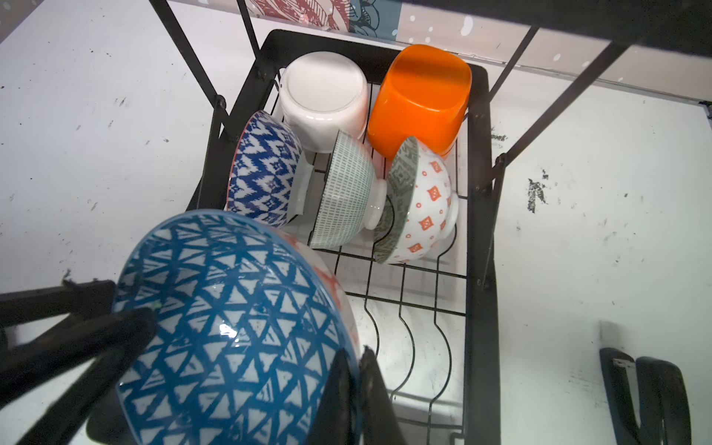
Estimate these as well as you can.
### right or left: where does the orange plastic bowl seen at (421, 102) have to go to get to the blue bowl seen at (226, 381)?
Left

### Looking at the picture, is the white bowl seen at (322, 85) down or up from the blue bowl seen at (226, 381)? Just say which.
Up

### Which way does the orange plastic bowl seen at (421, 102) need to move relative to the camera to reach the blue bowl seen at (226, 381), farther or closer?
Closer

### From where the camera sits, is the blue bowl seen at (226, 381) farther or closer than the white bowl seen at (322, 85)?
Closer

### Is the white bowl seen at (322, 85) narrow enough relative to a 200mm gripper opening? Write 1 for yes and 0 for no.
1

